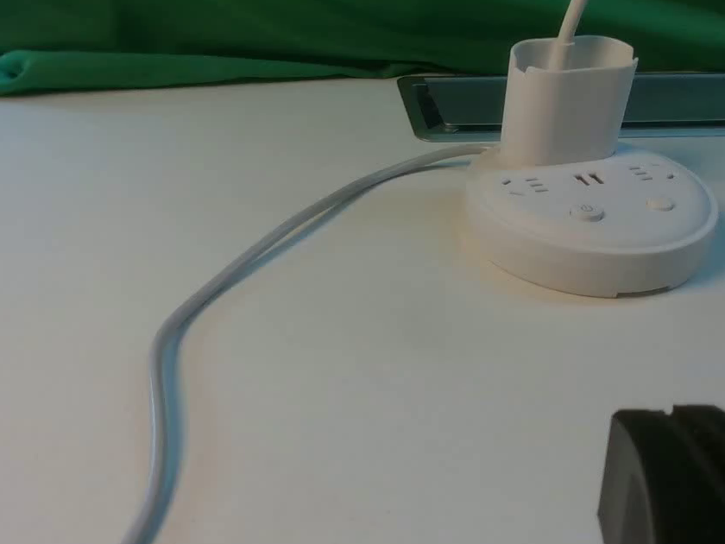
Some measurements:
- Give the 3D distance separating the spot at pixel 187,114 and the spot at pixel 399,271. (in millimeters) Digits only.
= 238
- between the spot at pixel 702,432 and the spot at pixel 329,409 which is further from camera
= spot at pixel 329,409
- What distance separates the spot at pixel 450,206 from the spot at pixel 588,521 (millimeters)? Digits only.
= 220
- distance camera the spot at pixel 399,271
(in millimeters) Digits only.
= 405
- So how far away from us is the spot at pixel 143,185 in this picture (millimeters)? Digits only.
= 477
